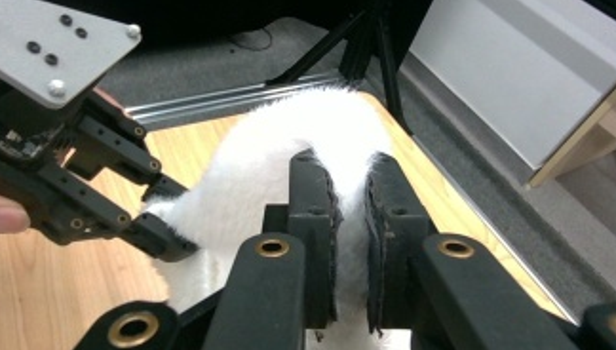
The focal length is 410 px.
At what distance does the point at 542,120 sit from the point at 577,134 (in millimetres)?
111

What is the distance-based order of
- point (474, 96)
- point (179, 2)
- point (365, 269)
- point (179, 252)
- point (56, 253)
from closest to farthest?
1. point (365, 269)
2. point (179, 252)
3. point (56, 253)
4. point (179, 2)
5. point (474, 96)

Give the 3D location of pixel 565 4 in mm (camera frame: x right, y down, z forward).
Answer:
(751, -496, 1177)

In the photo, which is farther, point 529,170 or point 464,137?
point 464,137

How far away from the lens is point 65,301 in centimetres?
35.9

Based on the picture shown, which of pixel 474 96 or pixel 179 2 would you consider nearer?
pixel 179 2

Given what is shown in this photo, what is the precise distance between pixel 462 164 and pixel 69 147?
1437 mm

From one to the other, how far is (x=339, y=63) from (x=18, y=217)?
1.643m

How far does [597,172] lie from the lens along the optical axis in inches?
62.96

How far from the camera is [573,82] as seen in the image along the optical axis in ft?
4.040

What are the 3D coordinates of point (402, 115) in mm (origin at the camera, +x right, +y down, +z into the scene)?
(349, -223, 1526)

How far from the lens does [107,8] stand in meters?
1.278

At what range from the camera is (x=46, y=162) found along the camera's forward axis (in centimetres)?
18.8

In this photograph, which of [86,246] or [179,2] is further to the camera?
[179,2]

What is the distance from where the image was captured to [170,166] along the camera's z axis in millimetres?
475

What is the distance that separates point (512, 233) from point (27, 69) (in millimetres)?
1417

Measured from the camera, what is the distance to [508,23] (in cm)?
134.1

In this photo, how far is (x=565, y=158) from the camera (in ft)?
4.561

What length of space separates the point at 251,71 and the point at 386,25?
536 millimetres

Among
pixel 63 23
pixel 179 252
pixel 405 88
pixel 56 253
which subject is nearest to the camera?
pixel 63 23

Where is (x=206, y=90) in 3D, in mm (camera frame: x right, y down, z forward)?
(-365, -305, 1471)

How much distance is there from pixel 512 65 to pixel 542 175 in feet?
1.296

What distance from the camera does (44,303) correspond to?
1.161 feet
